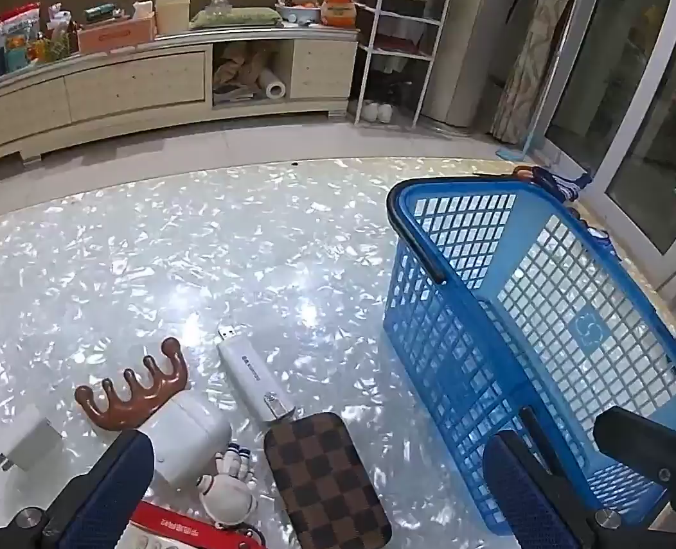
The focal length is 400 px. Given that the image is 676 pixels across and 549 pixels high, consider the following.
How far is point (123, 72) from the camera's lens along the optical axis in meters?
1.19

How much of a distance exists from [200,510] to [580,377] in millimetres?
330

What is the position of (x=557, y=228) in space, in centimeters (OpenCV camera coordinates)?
(19.8, -4.7, 31.7)

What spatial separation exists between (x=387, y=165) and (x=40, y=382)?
1.731 ft

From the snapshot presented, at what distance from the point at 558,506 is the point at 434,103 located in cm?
201.0

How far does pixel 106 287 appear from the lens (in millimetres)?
344

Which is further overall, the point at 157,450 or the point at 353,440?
the point at 353,440

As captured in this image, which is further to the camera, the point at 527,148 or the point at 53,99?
the point at 527,148

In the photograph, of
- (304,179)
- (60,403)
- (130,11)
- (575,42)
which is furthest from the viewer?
(575,42)

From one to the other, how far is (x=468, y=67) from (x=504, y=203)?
169.7 centimetres

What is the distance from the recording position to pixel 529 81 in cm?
164.6

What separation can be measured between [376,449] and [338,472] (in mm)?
46

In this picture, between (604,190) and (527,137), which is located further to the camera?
(527,137)

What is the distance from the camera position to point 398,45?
1.56m

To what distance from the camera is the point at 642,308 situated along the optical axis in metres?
0.25

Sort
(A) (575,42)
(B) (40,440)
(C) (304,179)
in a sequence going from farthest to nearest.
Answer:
(A) (575,42)
(C) (304,179)
(B) (40,440)

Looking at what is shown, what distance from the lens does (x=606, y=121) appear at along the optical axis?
5.136 ft

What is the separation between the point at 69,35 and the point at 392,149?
4.560 feet

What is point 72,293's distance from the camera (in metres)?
0.33

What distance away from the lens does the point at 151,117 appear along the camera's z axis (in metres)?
1.38

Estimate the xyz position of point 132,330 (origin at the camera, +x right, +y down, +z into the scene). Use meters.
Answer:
(-0.184, 0.046, 0.316)

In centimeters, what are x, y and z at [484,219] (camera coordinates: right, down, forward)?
(13.2, -5.2, 33.9)

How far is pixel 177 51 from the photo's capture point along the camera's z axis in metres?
1.23
